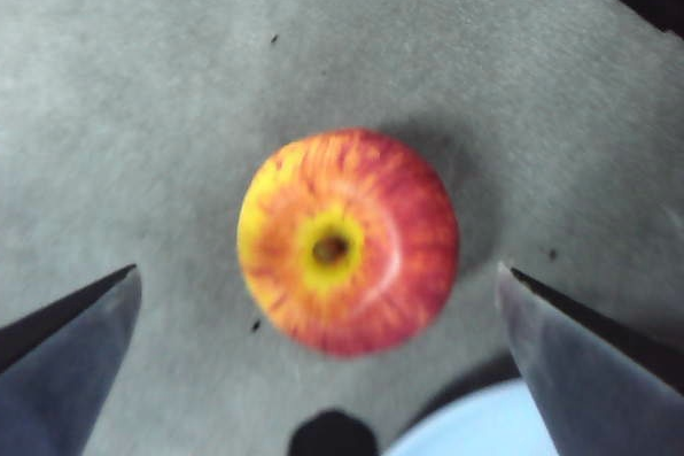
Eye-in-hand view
Robot: what's my move to the apple at <348, 238> in my own frame, on all axes? A rough figure will do.
You'd move 6 mm to the right, 4 mm up and 14 mm forward.

